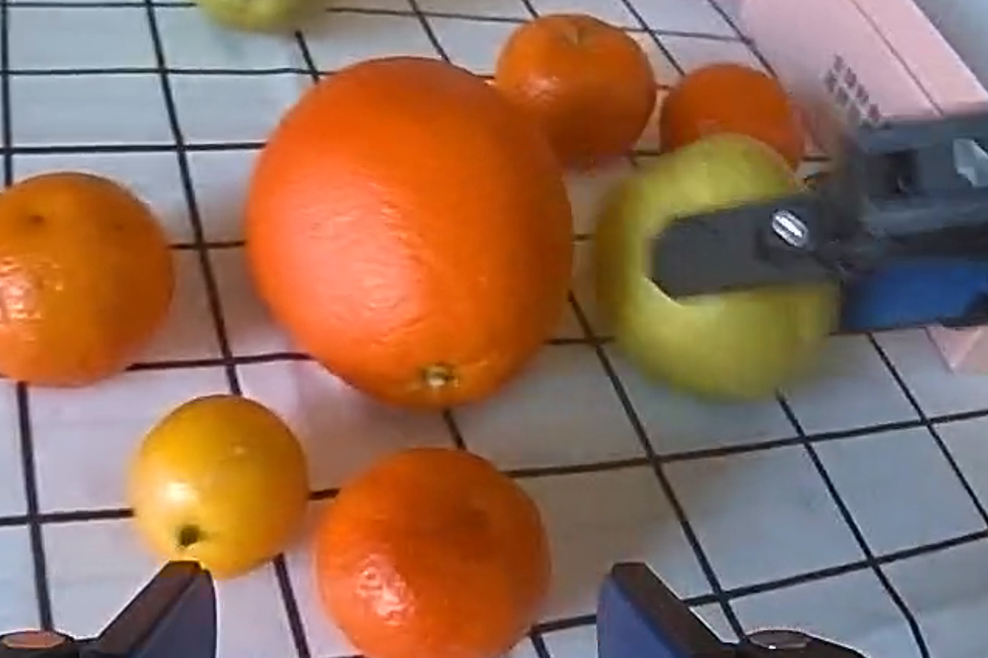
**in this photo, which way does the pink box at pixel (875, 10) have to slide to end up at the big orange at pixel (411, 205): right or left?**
left

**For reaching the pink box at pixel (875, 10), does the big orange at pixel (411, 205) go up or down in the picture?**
up

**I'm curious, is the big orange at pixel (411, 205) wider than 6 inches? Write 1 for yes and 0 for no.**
0

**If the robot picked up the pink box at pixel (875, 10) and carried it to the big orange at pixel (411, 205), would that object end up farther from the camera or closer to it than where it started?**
closer

